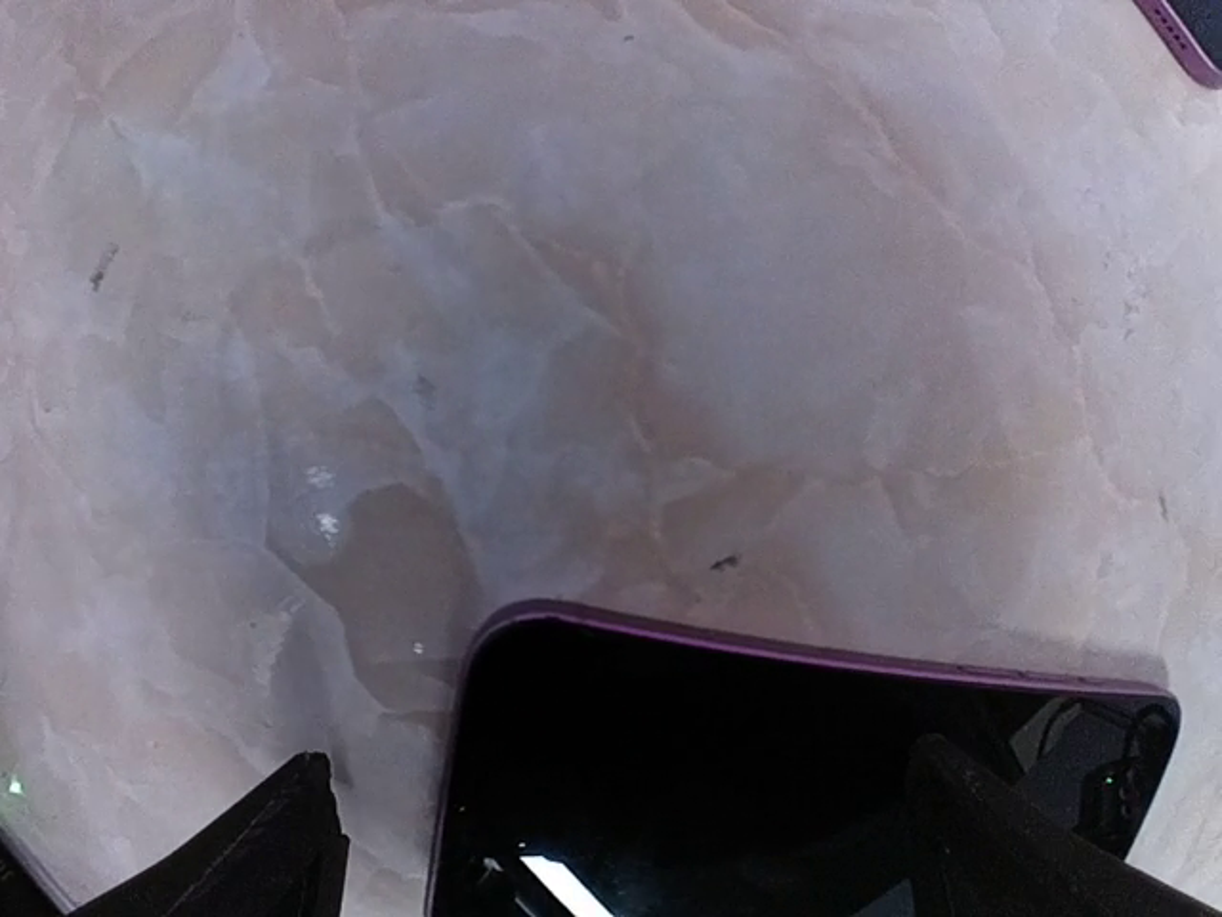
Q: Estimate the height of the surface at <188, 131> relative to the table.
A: It's 0 mm up.
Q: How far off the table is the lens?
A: The camera is at 96 mm.
